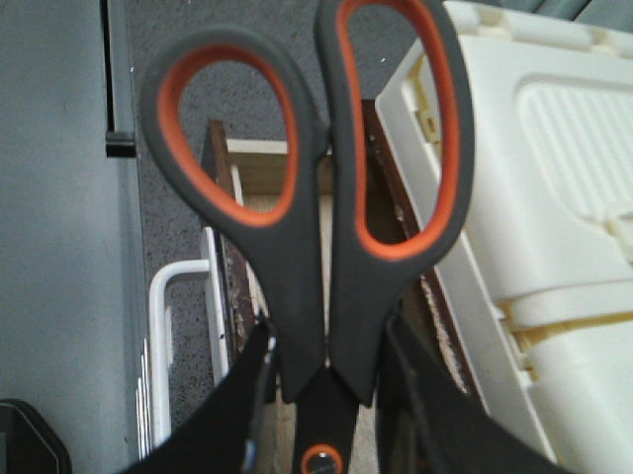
Tell me the distance from the viewpoint to the spot at (458,439). Round it. Answer: 7 cm
Need depth of the spot at (219,436) from the camera. Round it. Answer: 7 cm
Please tell me whether the spot at (205,54) or the spot at (318,95) is farther from the camera. Answer: the spot at (318,95)
The spot at (608,149) — depth? Round it. Answer: 26 cm
